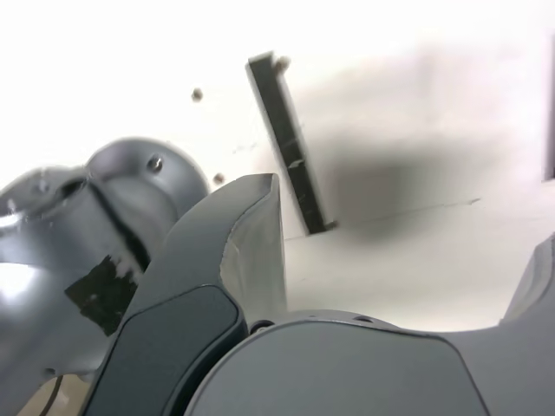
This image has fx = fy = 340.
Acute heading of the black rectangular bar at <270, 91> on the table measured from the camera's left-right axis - 72°
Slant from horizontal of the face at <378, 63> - 0°
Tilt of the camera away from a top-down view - 31°
